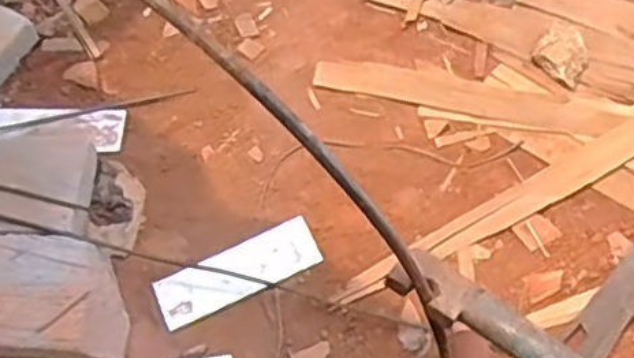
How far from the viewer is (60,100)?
165.3cm

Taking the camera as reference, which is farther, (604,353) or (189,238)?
(189,238)

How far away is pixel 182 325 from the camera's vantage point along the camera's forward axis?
140.3 cm

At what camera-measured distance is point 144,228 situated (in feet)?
4.866

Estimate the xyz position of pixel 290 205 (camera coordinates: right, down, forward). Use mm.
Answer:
(-49, 49, 1498)

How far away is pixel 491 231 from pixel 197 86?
0.649m

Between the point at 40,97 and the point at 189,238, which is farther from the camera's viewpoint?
the point at 40,97

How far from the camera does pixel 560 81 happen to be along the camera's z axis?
156.2 cm

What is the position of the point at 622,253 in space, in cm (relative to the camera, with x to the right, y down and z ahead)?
(53.6, 13.1, 140.3)

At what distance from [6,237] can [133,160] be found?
273 millimetres

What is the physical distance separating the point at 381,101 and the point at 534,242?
1.315 ft

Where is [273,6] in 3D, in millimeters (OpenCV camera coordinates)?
(-93, -374, 1738)

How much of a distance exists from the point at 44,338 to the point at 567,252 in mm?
892

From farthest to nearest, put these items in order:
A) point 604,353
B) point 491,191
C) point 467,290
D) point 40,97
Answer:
1. point 40,97
2. point 491,191
3. point 604,353
4. point 467,290

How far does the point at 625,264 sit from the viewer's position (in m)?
1.391

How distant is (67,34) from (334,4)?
22.41 inches

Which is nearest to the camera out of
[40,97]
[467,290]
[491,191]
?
[467,290]

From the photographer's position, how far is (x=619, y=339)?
1.335 meters

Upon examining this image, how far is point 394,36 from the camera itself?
65.07 inches

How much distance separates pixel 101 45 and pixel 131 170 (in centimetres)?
31.9

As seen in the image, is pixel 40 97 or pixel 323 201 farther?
pixel 40 97

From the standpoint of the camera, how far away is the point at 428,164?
59.43 inches

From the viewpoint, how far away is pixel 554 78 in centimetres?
156.6
